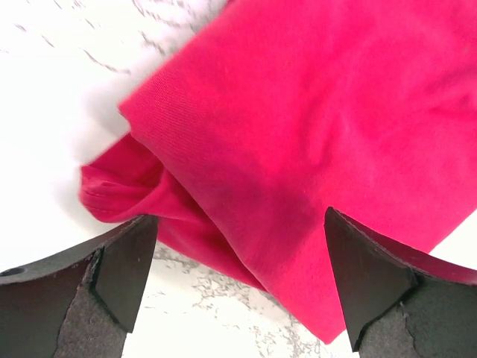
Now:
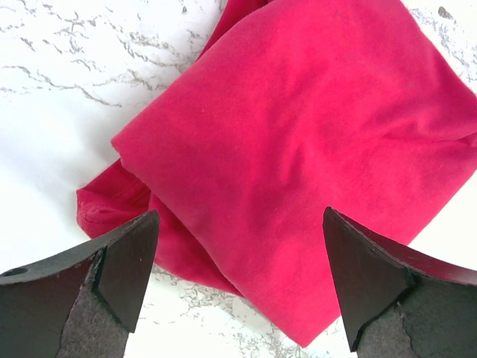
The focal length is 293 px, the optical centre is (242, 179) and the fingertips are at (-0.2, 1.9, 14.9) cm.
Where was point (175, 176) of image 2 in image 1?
[192, 148]
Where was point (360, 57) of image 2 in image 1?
[411, 13]
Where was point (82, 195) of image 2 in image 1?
[87, 172]
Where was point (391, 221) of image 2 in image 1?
[433, 208]
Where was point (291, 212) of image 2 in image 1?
[321, 195]
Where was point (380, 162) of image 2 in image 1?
[424, 141]
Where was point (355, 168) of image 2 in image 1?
[395, 146]
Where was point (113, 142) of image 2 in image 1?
[121, 107]
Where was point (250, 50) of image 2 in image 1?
[283, 0]
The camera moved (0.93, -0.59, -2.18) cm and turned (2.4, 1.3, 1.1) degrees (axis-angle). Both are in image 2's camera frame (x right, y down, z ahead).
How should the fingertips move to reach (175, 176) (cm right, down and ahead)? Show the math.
Same point in image 1: (192, 148)
Lens distortion: small
Without the rotation = (192, 148) rotated by (-2.4, -1.3, -1.1) degrees = (185, 161)
Disparity in y = 161 - 176 = -15 px
Pixels from centre = 161 - 179 = -18 px
Depth = (focal length · move down - pixels from centre · move ahead) / disparity = (293 · (-0.59) - (-18) · (-2.18)) / (-15) = (-172.87 - 39.24) / (-15) = -212.11 / (-15) = 14.1 cm
Right of the camera = (x - centre x) · depth / focal length = (175 - 242) · 14.1 / 293 = -3.2 cm
Down from the camera = (y - centre y) · depth / focal length = (176 - 179) · 14.1 / 293 = -0.1 cm
From the fingertips = (right, down, depth) - fingertips = (-3.2, -0.1, 14.1) - (-0.2, 1.9, 14.9) = (-3.0, -2.0, -0.8) cm
Would closing now pinch that exact spot? no
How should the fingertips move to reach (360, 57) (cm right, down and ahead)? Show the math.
Same point in image 1: (411, 13)
Lens distortion: small
Without the rotation = (411, 13) rotated by (-2.4, -1.3, -1.1) degrees = (396, 28)
Disparity in x = 396 - 360 = 36 px
Pixels from centre = 396 - 242 = 154 px
Depth = (focal length · move right - pixels from centre · move ahead) / disparity = (293 · 0.93 - 154 · (-2.18)) / 36 = (272.49 - (-335.72)) / 36 = 608.21 / 36 = 16.9 cm
Right of the camera = (x - centre x) · depth / focal length = (360 - 242) · 16.9 / 293 = 6.8 cm
Down from the camera = (y - centre y) · depth / focal length = (57 - 179) · 16.9 / 293 = -7.0 cm
From the fingertips = (right, down, depth) - fingertips = (6.8, -7.0, 16.9) - (-0.2, 1.9, 14.9) = (7.0, -8.9, 2.0) cm
Would closing now pinch that exact spot? no
